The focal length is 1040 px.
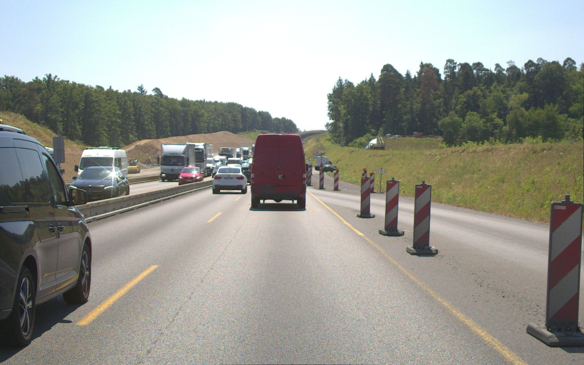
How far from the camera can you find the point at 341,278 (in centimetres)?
1398

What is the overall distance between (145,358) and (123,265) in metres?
7.49

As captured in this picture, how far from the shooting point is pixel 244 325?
393 inches

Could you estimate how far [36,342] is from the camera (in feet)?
29.3

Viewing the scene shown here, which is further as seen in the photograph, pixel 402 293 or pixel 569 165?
pixel 569 165

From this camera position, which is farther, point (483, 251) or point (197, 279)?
point (483, 251)

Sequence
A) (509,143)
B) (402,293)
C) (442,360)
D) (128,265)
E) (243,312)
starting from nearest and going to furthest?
1. (442,360)
2. (243,312)
3. (402,293)
4. (128,265)
5. (509,143)

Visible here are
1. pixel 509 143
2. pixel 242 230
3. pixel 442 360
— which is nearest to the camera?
pixel 442 360

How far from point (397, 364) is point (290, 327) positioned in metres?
1.99

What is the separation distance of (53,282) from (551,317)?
5.21 meters

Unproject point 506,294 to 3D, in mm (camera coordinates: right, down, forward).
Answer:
(2568, 1366, 12375)

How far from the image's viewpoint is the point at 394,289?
13.0m

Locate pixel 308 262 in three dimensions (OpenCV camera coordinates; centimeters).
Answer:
(28, 131, 1635)

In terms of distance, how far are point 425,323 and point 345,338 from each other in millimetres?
1203

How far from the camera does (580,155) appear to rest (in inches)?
1842

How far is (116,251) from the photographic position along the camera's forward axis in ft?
58.3

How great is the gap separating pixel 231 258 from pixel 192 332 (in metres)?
7.38

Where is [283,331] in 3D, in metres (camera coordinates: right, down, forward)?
(-0.06, 1.37, 9.42)

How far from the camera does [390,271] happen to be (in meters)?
14.9

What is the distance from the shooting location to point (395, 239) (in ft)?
69.2

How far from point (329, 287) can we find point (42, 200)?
4.62 metres

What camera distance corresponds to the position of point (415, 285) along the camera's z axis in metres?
13.2
